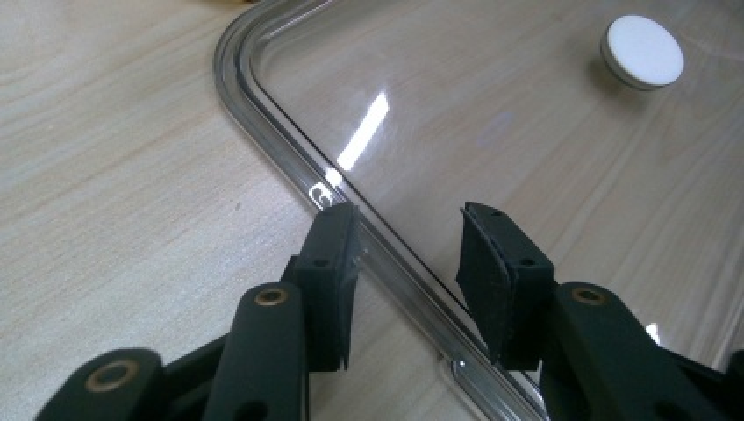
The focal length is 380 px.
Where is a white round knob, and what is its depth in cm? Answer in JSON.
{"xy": [643, 51], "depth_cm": 16.9}
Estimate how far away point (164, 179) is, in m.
0.110
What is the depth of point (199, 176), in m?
0.112
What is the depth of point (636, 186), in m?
0.157
